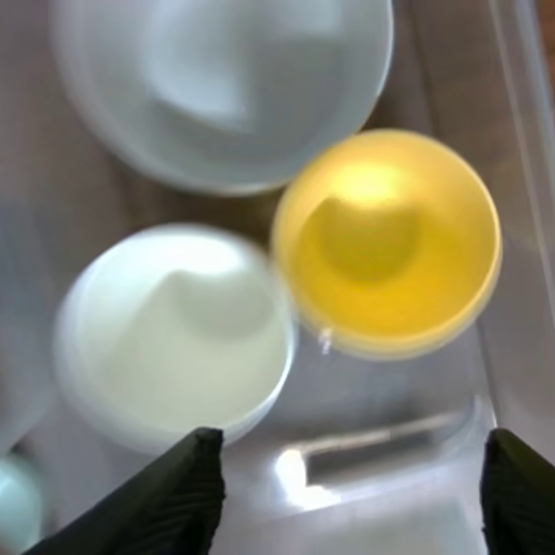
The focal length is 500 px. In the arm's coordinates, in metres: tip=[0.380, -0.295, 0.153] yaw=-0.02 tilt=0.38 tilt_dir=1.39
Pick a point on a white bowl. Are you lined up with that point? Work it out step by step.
White bowl: at (222, 85)
Where the gripper would land: (321, 318)
Error right in the picture ≈ -0.047 m
Error up in the picture ≈ 0.112 m
Picture right, in the arm's axes = (cos(yaw), sin(yaw)) = (cos(-0.02), sin(-0.02)) = (1.000, -0.020)
Picture up, in the arm's axes = (-sin(yaw), cos(yaw)) = (0.020, 1.000)
Move = error right * picture right + error up * picture up = -0.047 * (1.000, -0.020) + 0.112 * (0.020, 1.000) = (-0.045, 0.113) m
New position = tip + move = (0.380, -0.295) + (-0.045, 0.113) = (0.335, -0.182) m
Distance to move = sqrt((-0.045)^2 + 0.113^2) = 0.122 m
Lined up (within 0.02 m)? 0.122 >= 0.02, so no
